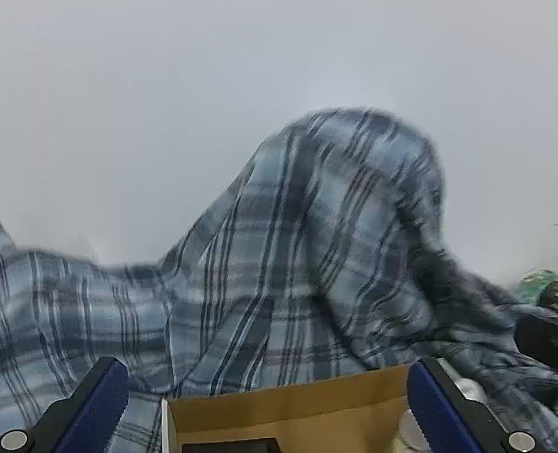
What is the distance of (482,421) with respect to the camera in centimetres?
7.2

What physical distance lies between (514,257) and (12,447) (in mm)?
626

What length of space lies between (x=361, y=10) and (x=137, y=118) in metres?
0.266

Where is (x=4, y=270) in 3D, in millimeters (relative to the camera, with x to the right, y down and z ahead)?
(-242, 35, 276)

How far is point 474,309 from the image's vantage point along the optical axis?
332mm

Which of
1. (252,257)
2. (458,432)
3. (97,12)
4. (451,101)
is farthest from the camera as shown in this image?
(451,101)

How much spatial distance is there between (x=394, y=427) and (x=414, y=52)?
0.386 meters

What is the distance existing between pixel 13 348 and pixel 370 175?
31.4 centimetres

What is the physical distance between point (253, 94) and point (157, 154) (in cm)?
11.9

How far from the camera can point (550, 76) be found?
420 millimetres

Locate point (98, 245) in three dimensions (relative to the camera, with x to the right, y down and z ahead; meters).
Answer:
(-0.209, 0.019, 0.414)

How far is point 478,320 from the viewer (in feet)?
1.116

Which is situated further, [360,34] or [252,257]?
[360,34]

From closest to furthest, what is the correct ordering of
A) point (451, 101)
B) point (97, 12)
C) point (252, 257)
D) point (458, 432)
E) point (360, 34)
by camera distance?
point (458, 432) → point (252, 257) → point (97, 12) → point (360, 34) → point (451, 101)

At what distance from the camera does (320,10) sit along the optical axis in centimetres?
36.2

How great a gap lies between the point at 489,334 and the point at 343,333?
163mm

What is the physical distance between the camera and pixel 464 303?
0.332m

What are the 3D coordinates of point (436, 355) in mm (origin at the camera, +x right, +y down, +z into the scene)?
(160, 128, 352)

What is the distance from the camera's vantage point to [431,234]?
0.995 ft

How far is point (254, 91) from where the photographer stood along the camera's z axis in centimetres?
38.4

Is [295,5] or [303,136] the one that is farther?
[295,5]

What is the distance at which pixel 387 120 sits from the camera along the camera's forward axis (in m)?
0.312

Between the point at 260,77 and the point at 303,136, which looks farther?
the point at 260,77
